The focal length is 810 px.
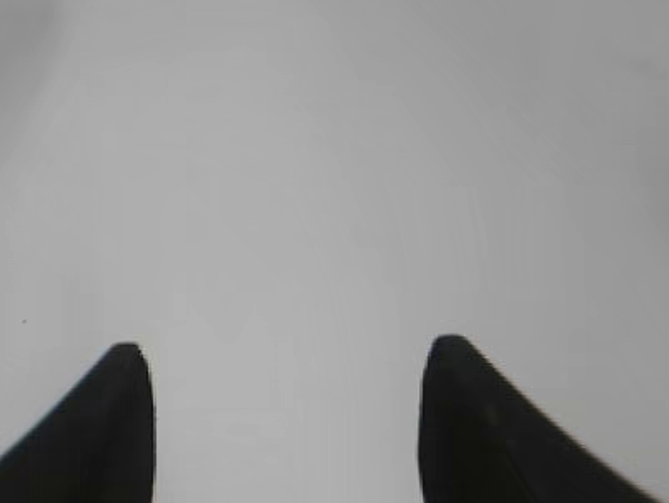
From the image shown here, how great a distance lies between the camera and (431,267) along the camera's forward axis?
0.365 m

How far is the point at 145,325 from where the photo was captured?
354mm

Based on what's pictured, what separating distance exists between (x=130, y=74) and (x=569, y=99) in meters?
0.234

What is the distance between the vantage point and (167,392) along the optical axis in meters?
0.335

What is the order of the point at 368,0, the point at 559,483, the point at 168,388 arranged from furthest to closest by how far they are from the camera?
the point at 368,0 > the point at 168,388 > the point at 559,483

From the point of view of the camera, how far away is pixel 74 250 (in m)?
0.378

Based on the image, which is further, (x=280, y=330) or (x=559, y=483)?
(x=280, y=330)

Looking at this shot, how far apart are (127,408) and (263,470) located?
0.223m

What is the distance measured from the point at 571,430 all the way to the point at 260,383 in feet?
0.403

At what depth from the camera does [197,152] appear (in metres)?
0.410

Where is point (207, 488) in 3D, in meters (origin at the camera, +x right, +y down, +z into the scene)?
(-0.049, 0.090, 0.312)

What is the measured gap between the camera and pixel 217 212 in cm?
38.8

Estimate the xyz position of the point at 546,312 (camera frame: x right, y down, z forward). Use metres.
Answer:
(0.089, 0.025, 0.349)

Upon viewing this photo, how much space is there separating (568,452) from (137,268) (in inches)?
12.03

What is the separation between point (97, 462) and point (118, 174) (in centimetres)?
33.0

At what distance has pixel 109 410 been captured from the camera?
96 mm

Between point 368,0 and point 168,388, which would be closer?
point 168,388

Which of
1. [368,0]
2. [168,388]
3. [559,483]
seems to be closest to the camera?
[559,483]

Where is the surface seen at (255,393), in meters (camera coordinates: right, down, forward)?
(-0.032, 0.058, 0.333)

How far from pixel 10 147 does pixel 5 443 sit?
164 mm

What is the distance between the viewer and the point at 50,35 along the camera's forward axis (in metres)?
0.467

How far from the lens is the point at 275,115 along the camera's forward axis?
422mm
